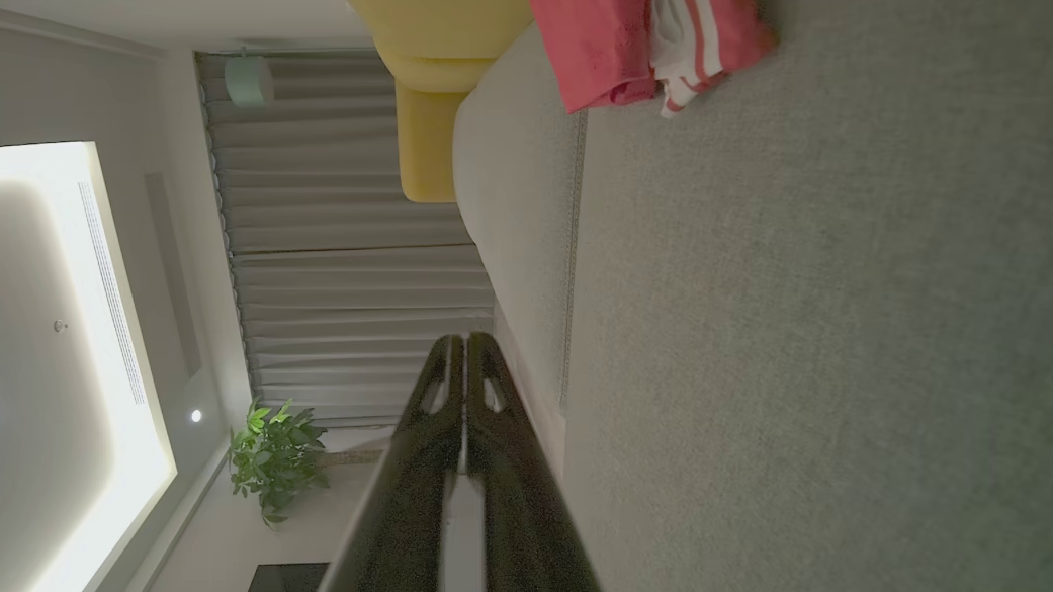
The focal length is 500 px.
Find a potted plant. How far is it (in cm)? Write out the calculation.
Position in the image: (277, 447)
Edges: (248, 419), (302, 490)
Size in the image = sqrt((302 - 248)^2 + (490 - 419)^2) = 89 px
Actual size: about 58.6 cm
Depth = focal length * actual size / size in the image = 500 * 58.6 / 89 = 329.2 cm
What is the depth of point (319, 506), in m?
3.270
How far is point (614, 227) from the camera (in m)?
0.310
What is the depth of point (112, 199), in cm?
270.0
